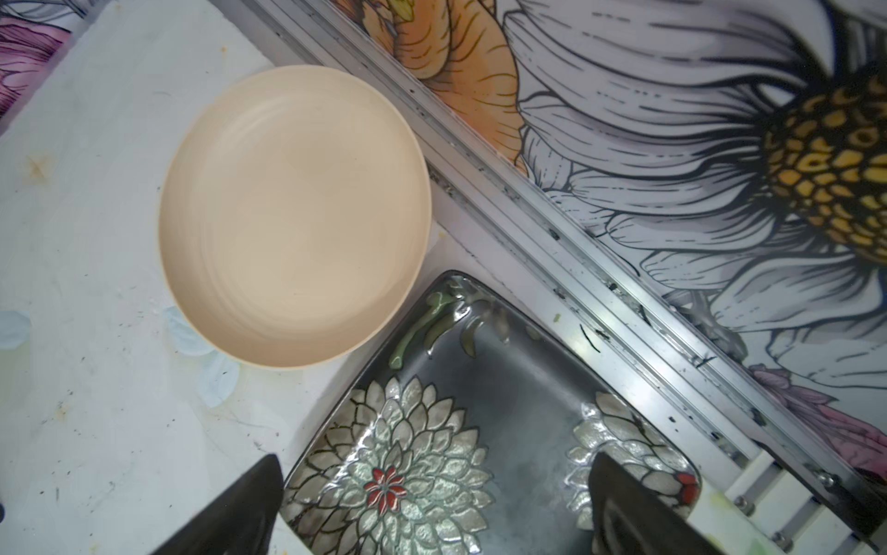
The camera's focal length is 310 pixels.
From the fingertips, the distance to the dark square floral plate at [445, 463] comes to 126 millimetres.
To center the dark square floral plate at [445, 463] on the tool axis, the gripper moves 9 millimetres to the right and 100 millimetres down.
